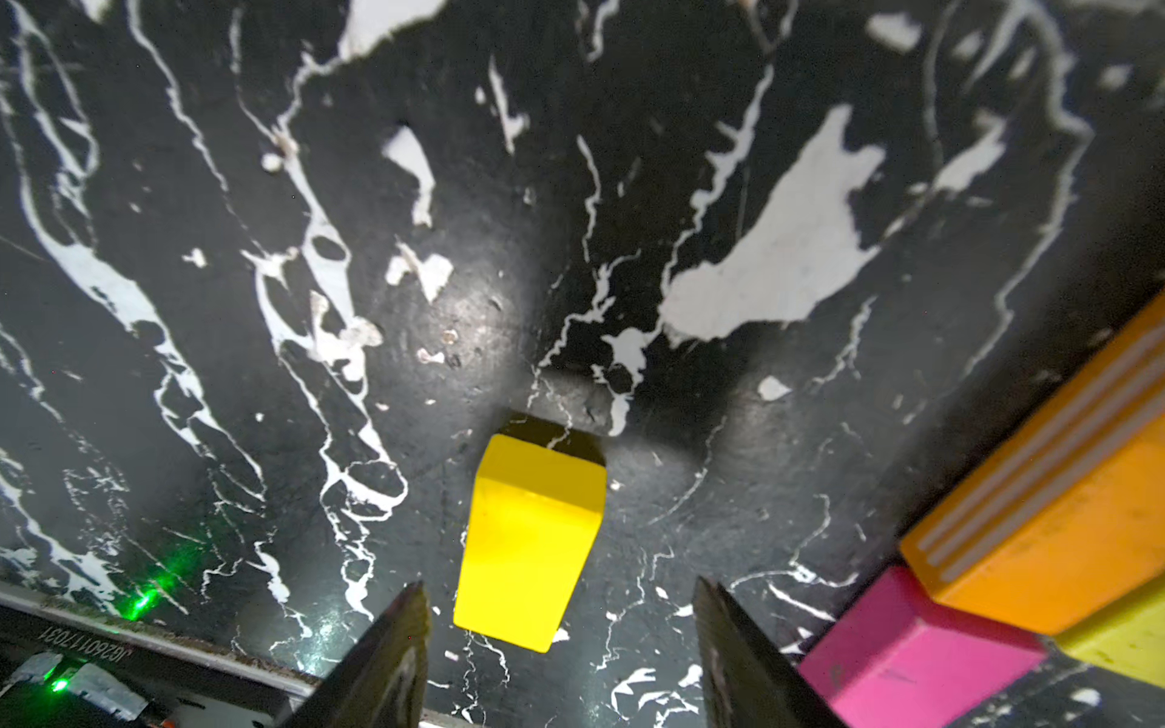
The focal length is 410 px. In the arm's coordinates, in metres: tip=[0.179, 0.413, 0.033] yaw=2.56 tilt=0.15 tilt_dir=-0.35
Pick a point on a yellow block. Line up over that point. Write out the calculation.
Yellow block: pixel (531, 542)
Spot straight below the gripper: (572, 573)
Error right in the image ~ -0.010 m
Error up in the image ~ 0.009 m
Image right, in the arm's axes = (cos(yaw), sin(yaw)) = (cos(2.56), sin(2.56)) = (-0.836, 0.549)
Image up, in the arm's axes = (-sin(yaw), cos(yaw)) = (-0.549, -0.836)
Move = error right * image right + error up * image up = -0.010 * (-0.836, 0.549) + 0.009 * (-0.549, -0.836) = (0.003, -0.013) m
Target = tip + move = (0.179, 0.413) + (0.003, -0.013) = (0.182, 0.400) m
Length of the move = sqrt(0.003**2 + (-0.013)**2) = 0.013 m
Lined up to begin with (within 0.02 m)? 0.013 < 0.02, so yes
